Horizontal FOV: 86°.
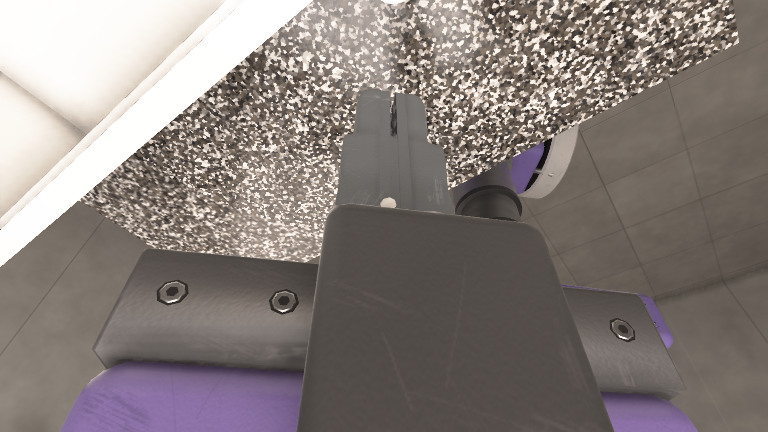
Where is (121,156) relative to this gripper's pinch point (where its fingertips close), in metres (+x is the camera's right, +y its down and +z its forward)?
(-0.195, -0.010, 0.152)

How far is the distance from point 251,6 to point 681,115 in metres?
1.687

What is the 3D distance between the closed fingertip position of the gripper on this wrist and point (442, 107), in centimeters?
38.2

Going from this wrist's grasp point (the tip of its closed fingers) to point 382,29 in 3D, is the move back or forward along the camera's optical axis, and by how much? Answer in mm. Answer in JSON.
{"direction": "forward", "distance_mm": 299}

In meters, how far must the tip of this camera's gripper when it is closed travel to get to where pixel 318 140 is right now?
0.413

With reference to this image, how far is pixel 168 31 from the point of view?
431mm

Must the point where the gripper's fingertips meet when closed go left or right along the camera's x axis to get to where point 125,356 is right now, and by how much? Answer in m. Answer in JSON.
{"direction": "left", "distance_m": 0.039}

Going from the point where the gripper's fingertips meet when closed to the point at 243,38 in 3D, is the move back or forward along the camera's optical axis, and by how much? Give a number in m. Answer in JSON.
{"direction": "forward", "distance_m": 0.091}

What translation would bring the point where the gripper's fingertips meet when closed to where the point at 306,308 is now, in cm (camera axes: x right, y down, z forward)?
(-1.4, 5.0, -8.6)

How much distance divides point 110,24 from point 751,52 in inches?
67.98

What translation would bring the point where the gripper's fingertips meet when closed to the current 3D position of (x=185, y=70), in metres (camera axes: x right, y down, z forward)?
(-0.126, -0.057, 0.106)

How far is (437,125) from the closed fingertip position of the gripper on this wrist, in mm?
393

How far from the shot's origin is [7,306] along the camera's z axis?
4.421 ft

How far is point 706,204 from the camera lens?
1739 millimetres

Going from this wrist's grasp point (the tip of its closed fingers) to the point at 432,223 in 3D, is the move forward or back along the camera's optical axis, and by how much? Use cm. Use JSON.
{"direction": "back", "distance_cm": 9.8}

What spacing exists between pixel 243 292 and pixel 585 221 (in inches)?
77.73

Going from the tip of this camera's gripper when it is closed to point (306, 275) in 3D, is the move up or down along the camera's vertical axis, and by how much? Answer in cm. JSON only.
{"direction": "down", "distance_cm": 4.5}

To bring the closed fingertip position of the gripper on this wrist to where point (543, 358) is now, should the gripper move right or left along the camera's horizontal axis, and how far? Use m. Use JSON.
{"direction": "right", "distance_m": 0.016}

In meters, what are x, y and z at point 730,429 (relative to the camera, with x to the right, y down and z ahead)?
(1.441, 0.888, 1.720)

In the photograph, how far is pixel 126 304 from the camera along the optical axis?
6.4 centimetres
